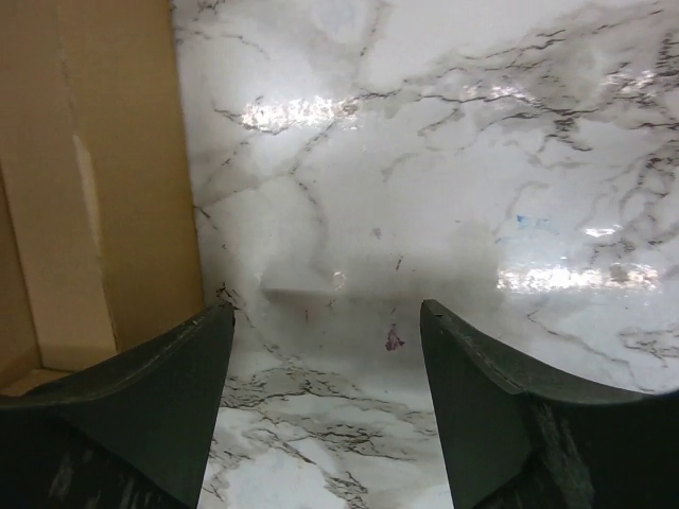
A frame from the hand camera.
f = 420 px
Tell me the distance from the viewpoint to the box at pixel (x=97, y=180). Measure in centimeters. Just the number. 11.5
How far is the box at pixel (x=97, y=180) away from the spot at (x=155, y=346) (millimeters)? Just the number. 50
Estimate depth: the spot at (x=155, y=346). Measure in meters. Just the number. 0.102
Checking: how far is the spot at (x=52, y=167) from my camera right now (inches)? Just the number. 6.6
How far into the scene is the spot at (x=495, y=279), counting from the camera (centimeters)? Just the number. 14.9
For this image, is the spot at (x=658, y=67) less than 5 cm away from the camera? No
